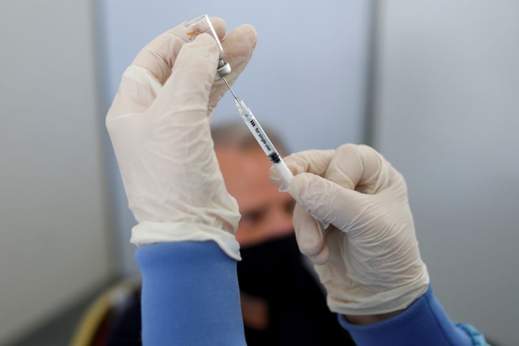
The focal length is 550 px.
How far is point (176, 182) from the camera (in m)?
0.298
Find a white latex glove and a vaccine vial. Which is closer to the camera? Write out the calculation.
White latex glove: at (176, 137), depth: about 29.6 cm
Vaccine vial: at (207, 28), depth: about 33.9 cm
Compare the depths: 29.6 < 33.9
Closer to the camera: white latex glove
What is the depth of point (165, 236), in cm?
29.7
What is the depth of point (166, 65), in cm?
34.7
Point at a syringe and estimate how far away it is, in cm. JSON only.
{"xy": [262, 138], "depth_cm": 34.2}
